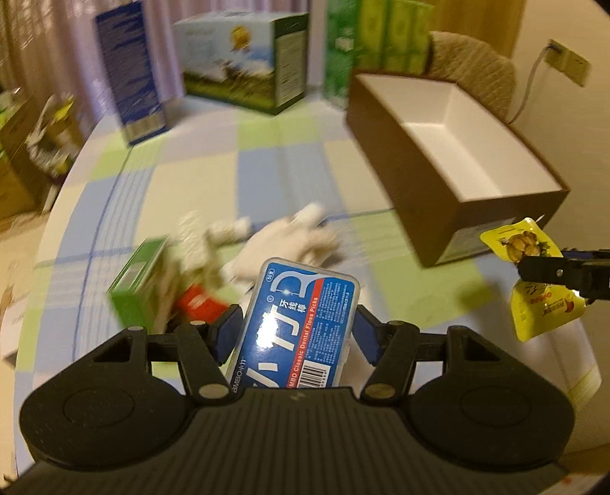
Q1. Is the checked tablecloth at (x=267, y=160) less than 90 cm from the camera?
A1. yep

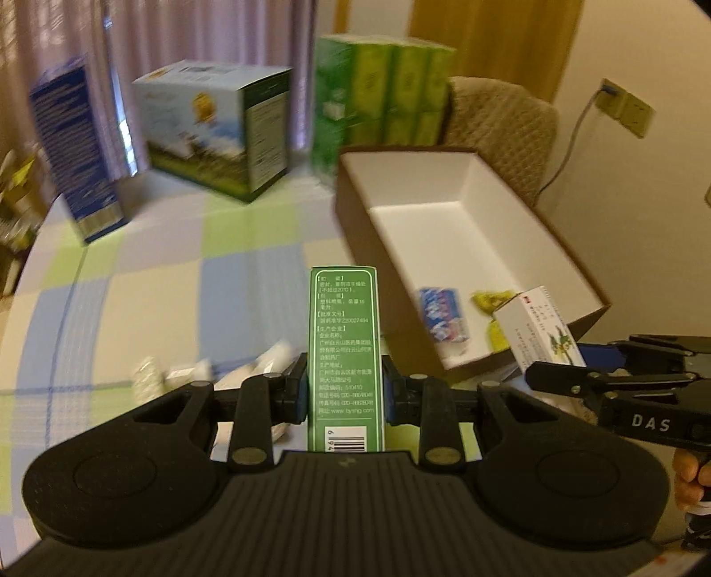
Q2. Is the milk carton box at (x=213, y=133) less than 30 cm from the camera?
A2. nope

